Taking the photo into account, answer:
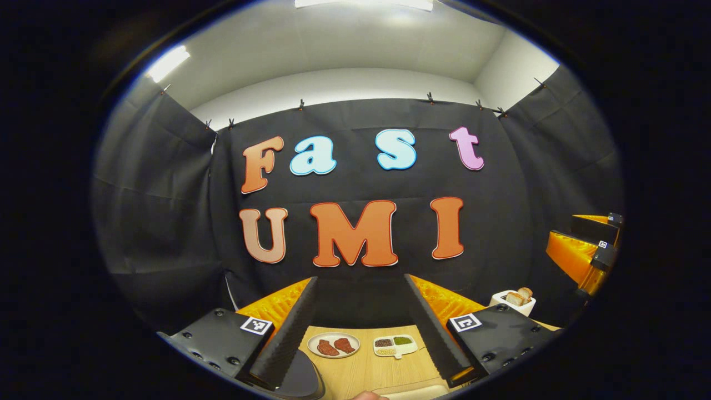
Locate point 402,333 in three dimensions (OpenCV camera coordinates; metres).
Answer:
(0.200, 0.628, 0.539)

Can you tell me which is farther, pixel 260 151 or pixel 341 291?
pixel 260 151

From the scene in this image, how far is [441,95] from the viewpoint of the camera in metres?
1.505

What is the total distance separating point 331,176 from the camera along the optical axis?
31.38 inches

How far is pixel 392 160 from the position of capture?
0.774 metres

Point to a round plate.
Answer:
(333, 344)

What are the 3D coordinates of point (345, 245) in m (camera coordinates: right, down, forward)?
(-0.043, 0.207, 0.735)

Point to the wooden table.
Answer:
(367,366)

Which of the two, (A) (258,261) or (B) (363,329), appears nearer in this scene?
(B) (363,329)

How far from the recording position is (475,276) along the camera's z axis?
2.016 ft

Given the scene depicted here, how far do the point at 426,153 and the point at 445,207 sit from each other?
30.8 centimetres

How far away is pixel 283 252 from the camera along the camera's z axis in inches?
30.63

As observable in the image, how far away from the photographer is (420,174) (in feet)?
2.501

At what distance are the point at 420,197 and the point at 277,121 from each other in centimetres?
95.8

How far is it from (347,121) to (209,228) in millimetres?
1086

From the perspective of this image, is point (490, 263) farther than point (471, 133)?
No

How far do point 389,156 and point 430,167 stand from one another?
200mm

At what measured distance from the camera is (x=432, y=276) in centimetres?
67.0

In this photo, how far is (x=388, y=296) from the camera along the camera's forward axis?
685 mm

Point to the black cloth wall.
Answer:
(361, 266)
